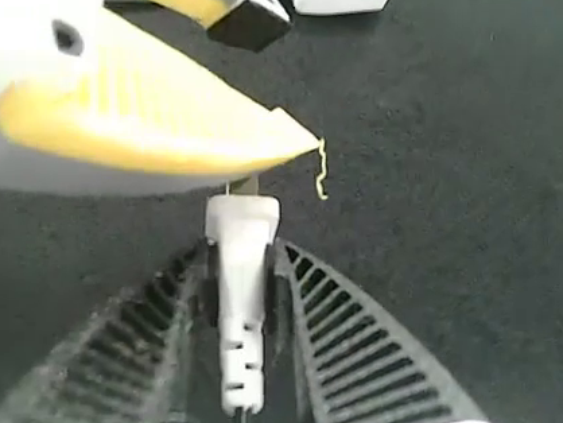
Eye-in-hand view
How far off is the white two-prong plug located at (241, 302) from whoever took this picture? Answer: 12.4cm
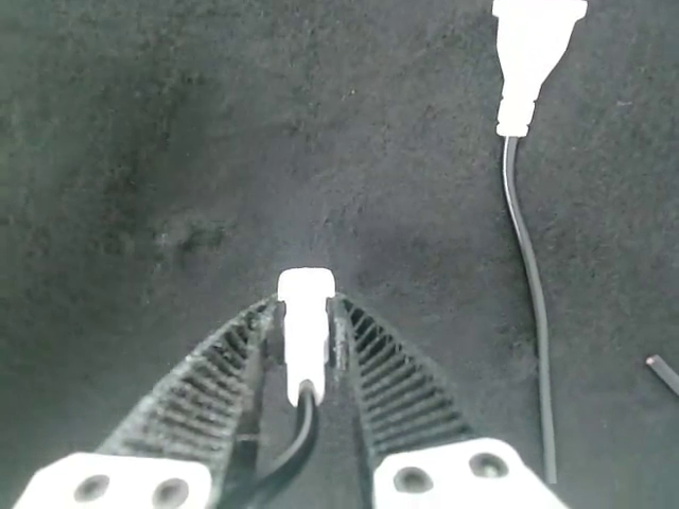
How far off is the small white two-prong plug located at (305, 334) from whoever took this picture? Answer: 12.3cm
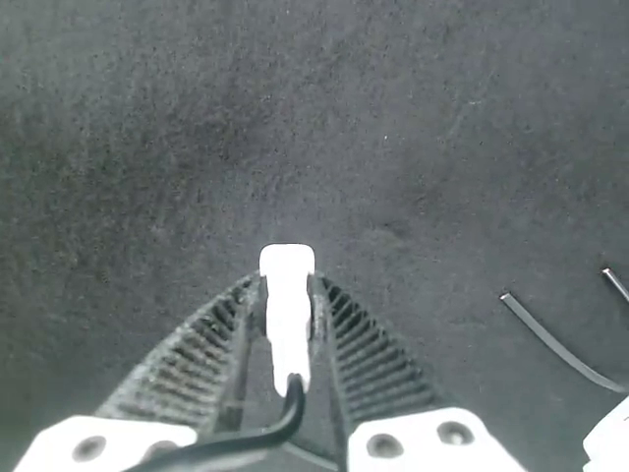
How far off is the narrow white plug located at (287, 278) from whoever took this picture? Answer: 12.7cm
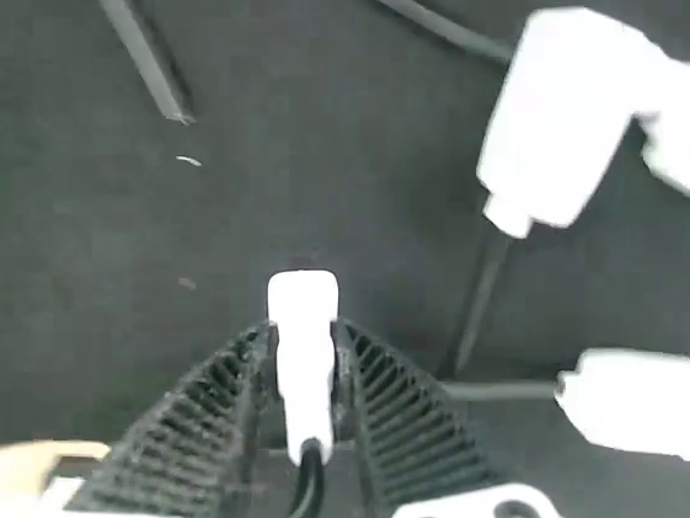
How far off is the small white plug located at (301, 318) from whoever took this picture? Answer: 12.6cm
